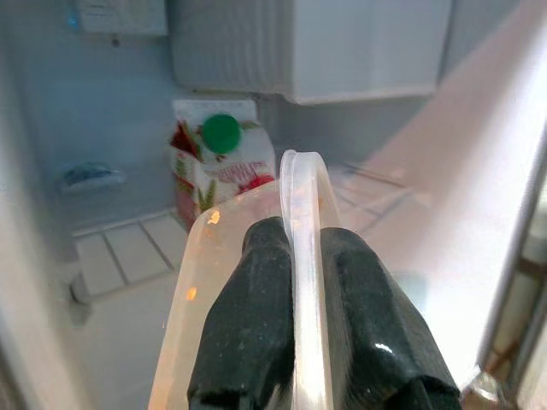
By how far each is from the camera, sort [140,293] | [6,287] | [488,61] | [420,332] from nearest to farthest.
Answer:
[420,332] → [6,287] → [140,293] → [488,61]

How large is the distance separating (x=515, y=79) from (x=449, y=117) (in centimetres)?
6.0

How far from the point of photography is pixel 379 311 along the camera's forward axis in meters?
0.060

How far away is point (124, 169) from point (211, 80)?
147mm

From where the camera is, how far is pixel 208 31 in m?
0.305

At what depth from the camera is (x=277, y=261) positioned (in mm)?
72

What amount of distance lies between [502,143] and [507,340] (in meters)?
0.203

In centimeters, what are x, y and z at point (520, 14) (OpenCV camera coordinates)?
(19.5, -15.4, 27.2)

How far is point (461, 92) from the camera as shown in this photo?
1.045 feet

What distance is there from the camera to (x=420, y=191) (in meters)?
0.376

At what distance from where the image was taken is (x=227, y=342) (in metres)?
0.058

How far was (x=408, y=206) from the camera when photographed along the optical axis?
0.391m

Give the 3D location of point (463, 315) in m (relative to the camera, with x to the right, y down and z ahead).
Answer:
(0.204, 0.119, 0.373)

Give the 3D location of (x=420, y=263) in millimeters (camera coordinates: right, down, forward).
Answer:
(167, 66, 398)

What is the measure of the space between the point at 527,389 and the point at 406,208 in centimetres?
21.5

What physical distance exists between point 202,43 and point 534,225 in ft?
1.135

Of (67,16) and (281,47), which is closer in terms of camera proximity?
(281,47)

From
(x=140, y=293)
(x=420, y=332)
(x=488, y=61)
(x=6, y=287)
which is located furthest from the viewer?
(x=488, y=61)

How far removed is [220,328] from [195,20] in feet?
1.090

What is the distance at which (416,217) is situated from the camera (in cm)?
38.7

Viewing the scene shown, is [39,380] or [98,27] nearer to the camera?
[39,380]

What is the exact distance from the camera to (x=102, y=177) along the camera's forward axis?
0.359 meters
